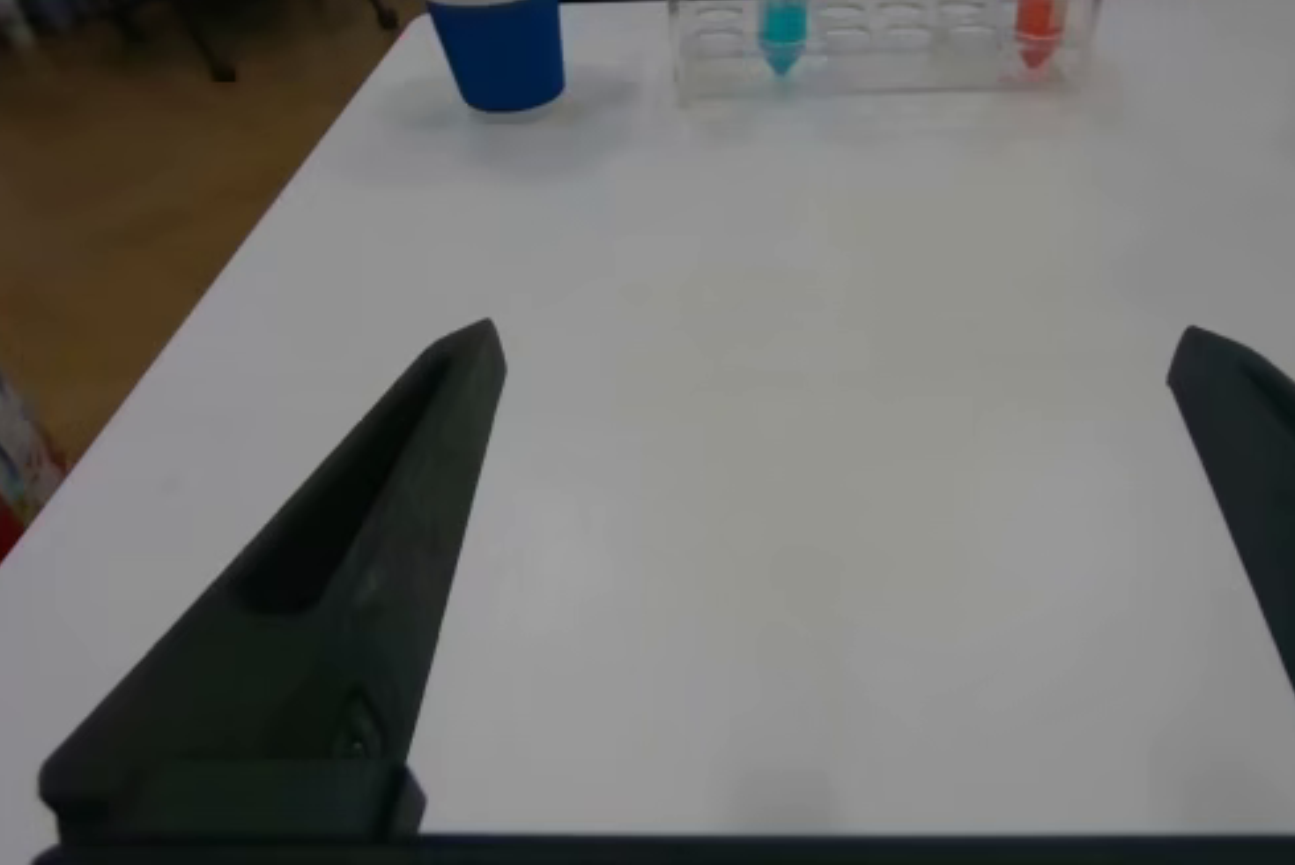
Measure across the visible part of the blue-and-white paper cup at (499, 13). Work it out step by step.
Physical size ≈ 6.3 cm
Edges: (433, 17), (557, 10)
Size in pixels = √((557 - 433)² + (17 - 10)²) = 124 px
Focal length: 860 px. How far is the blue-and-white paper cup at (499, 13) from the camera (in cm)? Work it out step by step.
Depth = focal length × physical size / size in pixels = 860 × 6.3 / 124 = 43.7 cm
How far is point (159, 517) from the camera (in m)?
0.285
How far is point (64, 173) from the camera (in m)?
1.912
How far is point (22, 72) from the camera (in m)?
2.317
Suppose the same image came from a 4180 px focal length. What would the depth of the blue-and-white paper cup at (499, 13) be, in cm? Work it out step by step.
Depth = focal length × physical size / size in pixels = 4180 × 6.3 / 124 = 212.4 cm
